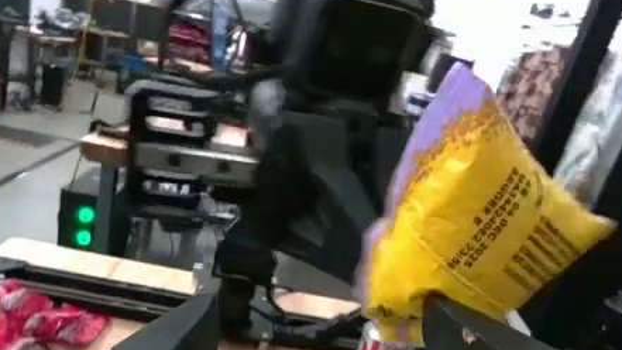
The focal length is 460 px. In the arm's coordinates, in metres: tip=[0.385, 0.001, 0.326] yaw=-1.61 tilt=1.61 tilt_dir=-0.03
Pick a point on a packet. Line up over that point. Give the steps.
Packet: at (473, 212)
Spot straight below the gripper: below the picture
Offset right in the picture ~ 0.025 m
Offset up in the picture ~ -0.002 m
Picture right, in the arm's axes = (cos(yaw), sin(yaw)) = (cos(-1.61), sin(-1.61)) = (-0.039, -0.999)
Picture up, in the arm's axes = (-sin(yaw), cos(yaw)) = (0.999, -0.039)
Move = offset right * picture right + offset up * picture up = 0.025 * (-0.039, -0.999) + (-0.002) * (0.999, -0.039) = (-0.003, -0.025) m
Target = tip + move = (0.385, 0.001) + (-0.003, -0.025) = (0.382, -0.024) m
Length of the move = sqrt((-0.003)**2 + (-0.025)**2) = 0.025 m
Lined up to begin with (within 0.02 m)? 0.025 >= 0.02, so no
